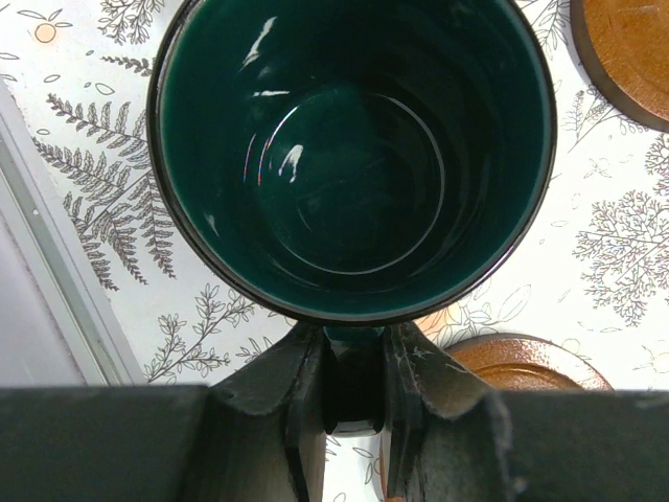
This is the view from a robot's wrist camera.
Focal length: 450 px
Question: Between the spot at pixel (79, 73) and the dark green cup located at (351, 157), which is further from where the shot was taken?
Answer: The spot at pixel (79, 73).

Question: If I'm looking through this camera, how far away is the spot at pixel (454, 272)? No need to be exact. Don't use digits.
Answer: Ten centimetres.

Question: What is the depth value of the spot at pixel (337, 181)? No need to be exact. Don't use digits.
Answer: Fifteen centimetres.

